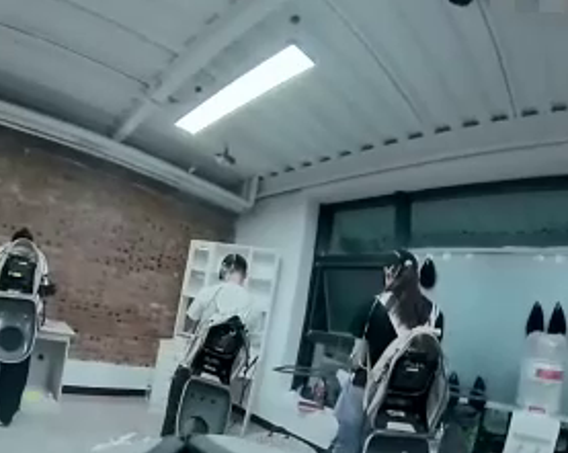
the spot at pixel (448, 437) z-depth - 2.0 metres
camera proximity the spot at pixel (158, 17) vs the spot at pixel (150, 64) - the spot at pixel (158, 17)
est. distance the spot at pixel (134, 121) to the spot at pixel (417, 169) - 2.6 metres
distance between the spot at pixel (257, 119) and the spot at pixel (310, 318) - 2.2 metres
